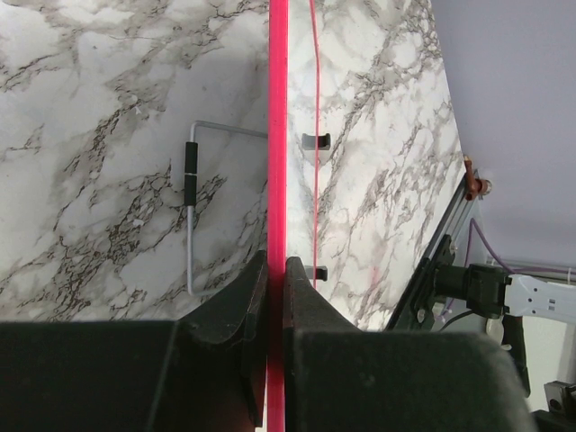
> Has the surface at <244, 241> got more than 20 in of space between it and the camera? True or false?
false
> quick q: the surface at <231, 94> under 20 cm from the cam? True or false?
false
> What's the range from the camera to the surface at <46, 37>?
Somewhere near 22.6 cm.
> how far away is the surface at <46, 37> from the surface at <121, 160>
It comes to 8.8 cm.
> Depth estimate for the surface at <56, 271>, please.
It's about 23.8 cm away.
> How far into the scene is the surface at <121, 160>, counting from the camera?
Depth: 26.4 cm.
